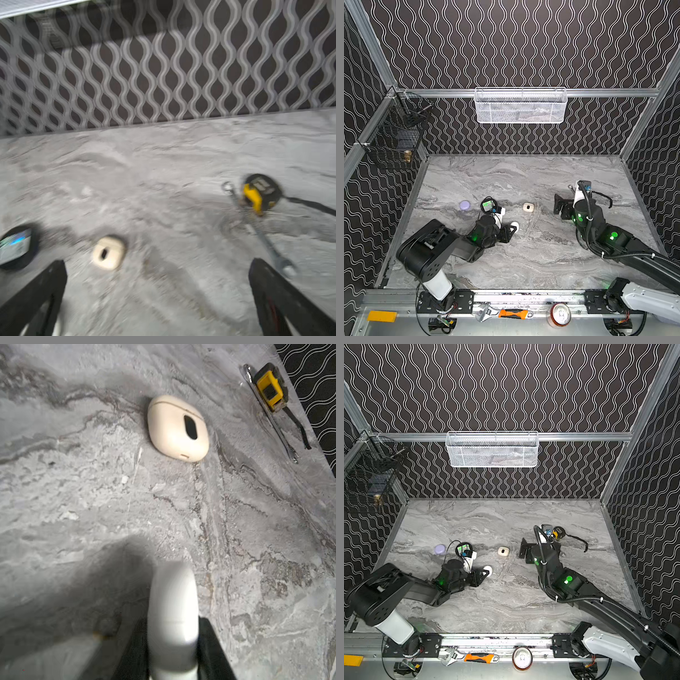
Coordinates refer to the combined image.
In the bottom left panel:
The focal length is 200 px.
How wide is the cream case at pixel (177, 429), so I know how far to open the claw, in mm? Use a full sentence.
Side to side, the width of the cream case at pixel (177, 429) is about 52 mm.
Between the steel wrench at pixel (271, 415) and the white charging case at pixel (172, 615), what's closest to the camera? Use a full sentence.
Between the steel wrench at pixel (271, 415) and the white charging case at pixel (172, 615), the one more in the foreground is the white charging case.
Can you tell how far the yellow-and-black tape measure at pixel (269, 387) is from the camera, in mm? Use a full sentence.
The yellow-and-black tape measure at pixel (269, 387) is at a depth of 347 mm.
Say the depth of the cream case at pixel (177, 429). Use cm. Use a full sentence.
The camera is separated from the cream case at pixel (177, 429) by 14.8 cm.
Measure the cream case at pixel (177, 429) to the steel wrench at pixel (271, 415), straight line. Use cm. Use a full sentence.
The distance separating the cream case at pixel (177, 429) and the steel wrench at pixel (271, 415) is roughly 29.8 cm.
